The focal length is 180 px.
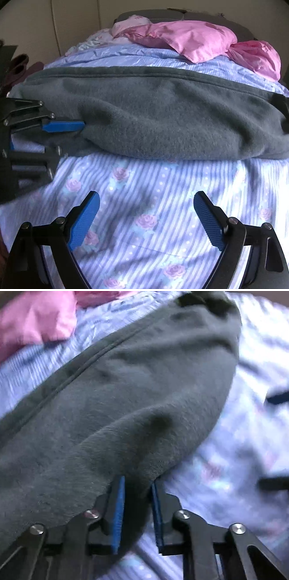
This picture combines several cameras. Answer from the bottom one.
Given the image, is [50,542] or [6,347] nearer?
[50,542]

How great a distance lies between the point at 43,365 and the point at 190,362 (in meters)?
0.288

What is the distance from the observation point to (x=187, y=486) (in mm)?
149

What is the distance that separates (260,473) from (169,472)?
3.46 inches

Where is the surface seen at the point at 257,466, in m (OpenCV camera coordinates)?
(0.108, 0.029, 0.150)

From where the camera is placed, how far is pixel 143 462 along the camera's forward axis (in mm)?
119

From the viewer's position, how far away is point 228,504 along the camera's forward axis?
135mm

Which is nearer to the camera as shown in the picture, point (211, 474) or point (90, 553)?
point (90, 553)

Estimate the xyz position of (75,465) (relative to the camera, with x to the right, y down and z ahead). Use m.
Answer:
(-0.048, 0.020, 0.119)

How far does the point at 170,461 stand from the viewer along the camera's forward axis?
0.123 meters

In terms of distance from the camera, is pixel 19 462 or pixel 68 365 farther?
pixel 68 365

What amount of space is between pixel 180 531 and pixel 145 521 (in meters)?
0.054

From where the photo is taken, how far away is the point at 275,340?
266mm

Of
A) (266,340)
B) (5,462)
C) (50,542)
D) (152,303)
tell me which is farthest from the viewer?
(152,303)

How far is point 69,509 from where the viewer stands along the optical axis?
0.345 ft

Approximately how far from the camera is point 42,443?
144 mm

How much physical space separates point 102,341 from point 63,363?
129mm

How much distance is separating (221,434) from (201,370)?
0.069m

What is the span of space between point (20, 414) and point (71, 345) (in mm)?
254

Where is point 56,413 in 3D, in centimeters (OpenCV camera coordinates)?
(-8.6, -2.1, 16.4)

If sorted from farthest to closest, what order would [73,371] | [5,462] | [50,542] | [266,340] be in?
[266,340] → [73,371] → [5,462] → [50,542]

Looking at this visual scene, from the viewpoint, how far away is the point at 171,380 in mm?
178

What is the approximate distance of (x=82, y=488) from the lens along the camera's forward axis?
0.112 m
